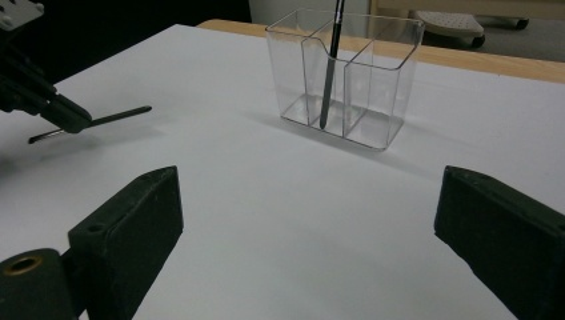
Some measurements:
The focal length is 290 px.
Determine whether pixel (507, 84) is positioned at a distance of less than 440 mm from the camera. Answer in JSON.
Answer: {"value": true}
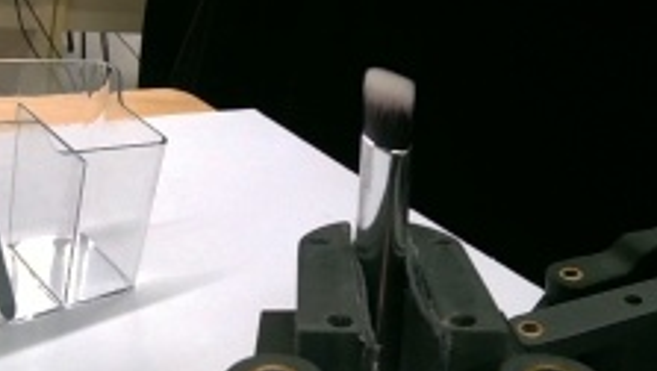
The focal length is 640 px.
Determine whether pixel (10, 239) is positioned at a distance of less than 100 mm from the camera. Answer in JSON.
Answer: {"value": false}
